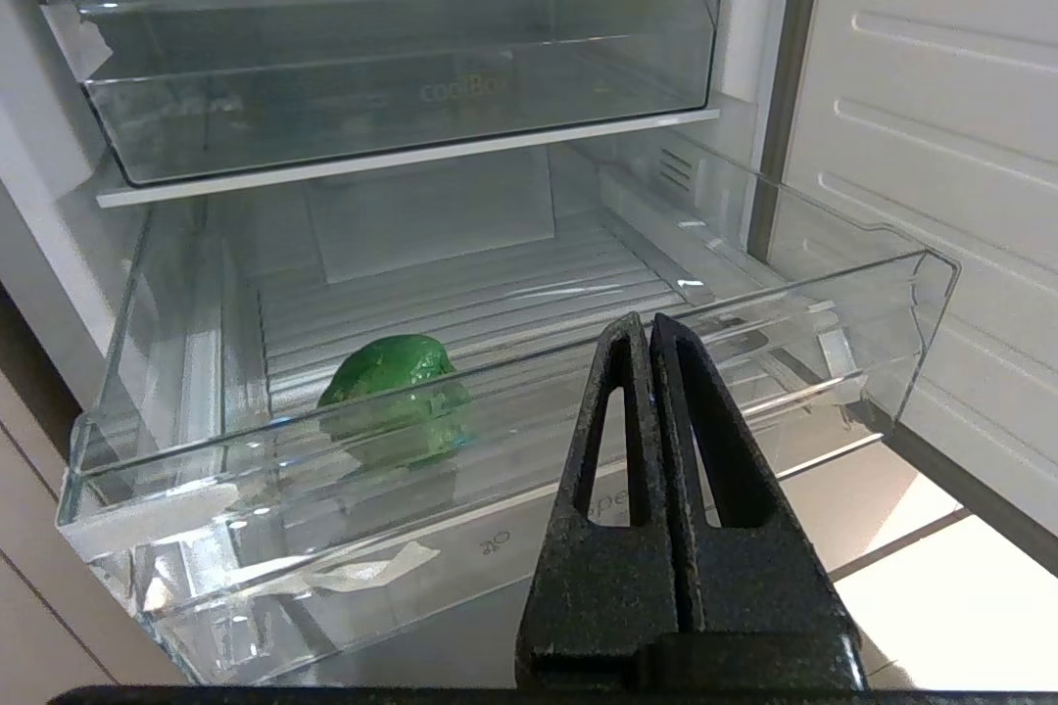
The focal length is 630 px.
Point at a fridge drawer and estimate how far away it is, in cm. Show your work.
Position in the image: (423, 76)
Edge pixels: (86, 92), (707, 92)
Size in the image = 707 − 86 = 621 px
True size ≈ 38.1 cm
Distance = focal length × true size ÷ size in the image = 630 × 38.1 ÷ 621 = 38.7 cm
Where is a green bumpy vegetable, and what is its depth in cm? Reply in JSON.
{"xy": [402, 429], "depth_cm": 24.0}
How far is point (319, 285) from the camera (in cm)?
53.7
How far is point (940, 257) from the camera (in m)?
0.355
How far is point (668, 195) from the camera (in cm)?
56.5
